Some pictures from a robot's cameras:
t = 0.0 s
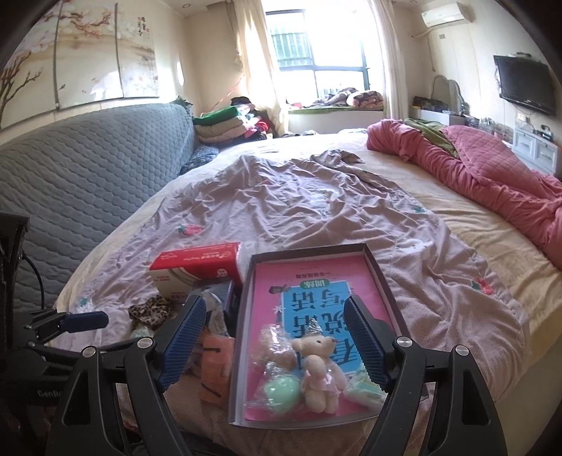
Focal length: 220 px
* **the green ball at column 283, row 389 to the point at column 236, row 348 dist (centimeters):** 9.2
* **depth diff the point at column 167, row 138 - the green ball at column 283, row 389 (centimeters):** 105.4
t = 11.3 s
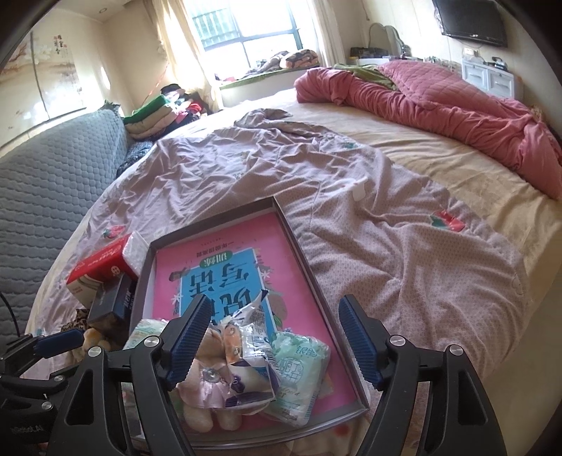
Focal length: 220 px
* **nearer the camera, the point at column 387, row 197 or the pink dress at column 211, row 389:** pink dress at column 211, row 389
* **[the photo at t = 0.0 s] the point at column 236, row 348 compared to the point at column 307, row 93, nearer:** point at column 236, row 348
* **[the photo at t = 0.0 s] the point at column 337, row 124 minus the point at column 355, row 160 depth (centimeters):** 170.9
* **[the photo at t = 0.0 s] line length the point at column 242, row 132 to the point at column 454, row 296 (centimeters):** 194.5
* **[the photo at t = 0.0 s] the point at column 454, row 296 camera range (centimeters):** 25.3
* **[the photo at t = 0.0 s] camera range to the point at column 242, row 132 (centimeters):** 176.9
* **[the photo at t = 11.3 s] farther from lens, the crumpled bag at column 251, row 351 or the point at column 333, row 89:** point at column 333, row 89
